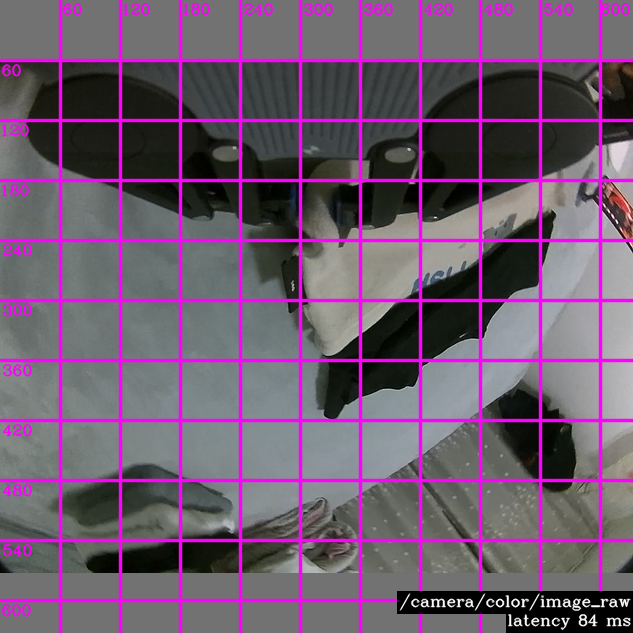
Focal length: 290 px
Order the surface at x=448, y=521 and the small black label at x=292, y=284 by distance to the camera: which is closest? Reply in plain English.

The small black label at x=292, y=284 is nearer the lens.

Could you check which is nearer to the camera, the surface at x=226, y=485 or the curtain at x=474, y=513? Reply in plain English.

Pretty sure it's the surface at x=226, y=485.

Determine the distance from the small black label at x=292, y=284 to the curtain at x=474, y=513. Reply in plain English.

272.7cm

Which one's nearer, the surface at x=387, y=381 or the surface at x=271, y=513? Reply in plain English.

The surface at x=387, y=381 is closer to the camera.

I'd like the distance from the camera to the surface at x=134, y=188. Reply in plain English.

Roughly 6.3cm from the viewpoint.

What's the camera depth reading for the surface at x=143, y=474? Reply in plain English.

23.6cm.

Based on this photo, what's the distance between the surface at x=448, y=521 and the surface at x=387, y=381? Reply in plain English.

That's roughly 240.2cm.

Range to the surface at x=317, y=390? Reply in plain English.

30.1cm.

